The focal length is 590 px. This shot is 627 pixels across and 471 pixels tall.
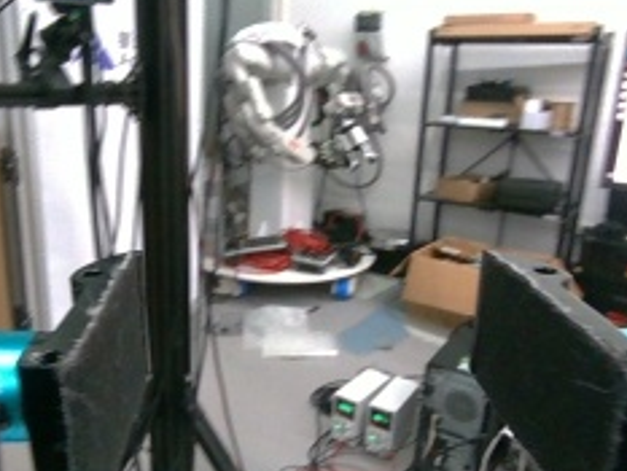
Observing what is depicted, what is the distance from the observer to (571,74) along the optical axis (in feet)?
9.328

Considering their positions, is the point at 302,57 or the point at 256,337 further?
the point at 302,57

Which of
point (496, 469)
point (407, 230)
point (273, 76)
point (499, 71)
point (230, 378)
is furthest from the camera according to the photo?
point (407, 230)

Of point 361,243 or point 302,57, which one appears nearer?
point 302,57

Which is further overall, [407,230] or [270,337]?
[407,230]

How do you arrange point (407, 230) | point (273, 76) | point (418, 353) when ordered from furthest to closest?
point (407, 230) → point (273, 76) → point (418, 353)

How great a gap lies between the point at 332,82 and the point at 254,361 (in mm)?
1609

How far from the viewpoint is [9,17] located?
1.491m

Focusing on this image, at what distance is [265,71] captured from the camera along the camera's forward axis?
2698 millimetres

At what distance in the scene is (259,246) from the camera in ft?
9.324

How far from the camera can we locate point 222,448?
1316mm

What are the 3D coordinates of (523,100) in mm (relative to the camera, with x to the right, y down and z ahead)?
(930, -600, 2766)

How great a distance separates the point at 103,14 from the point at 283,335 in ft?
4.513

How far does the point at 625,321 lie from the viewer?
2560mm

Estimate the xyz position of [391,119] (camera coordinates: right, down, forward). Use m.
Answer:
(0.417, -0.633, 3.318)

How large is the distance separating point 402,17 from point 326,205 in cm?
111.9

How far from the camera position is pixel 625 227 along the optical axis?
2.711m

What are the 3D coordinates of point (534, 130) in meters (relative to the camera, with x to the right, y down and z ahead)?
(0.978, -0.467, 2.766)

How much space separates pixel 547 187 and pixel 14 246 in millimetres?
2306

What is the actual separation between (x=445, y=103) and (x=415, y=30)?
412 mm

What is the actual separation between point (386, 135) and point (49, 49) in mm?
2532

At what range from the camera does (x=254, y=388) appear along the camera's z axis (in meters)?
1.998

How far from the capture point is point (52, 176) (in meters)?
1.621
